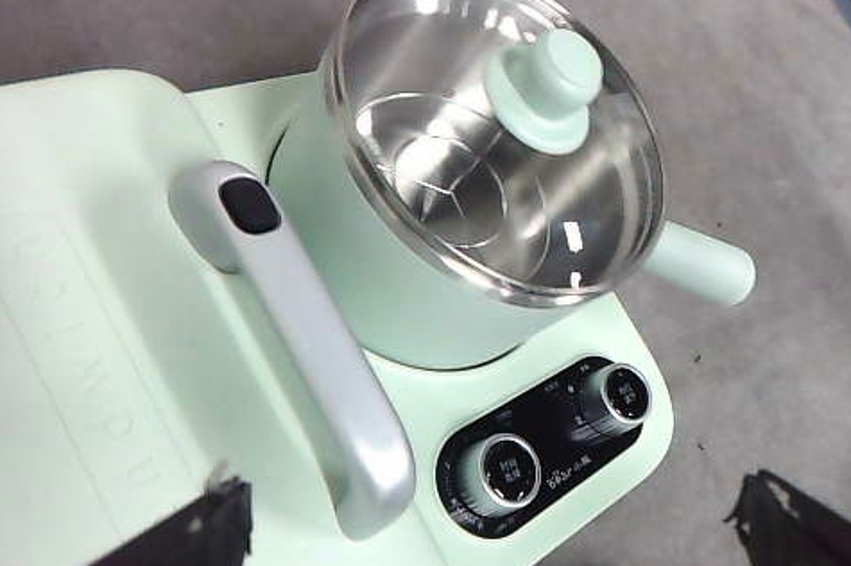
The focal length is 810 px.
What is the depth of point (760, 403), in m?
0.56
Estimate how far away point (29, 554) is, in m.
0.24
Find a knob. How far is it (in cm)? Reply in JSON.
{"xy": [498, 470], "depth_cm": 34.6}
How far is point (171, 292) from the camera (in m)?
0.29
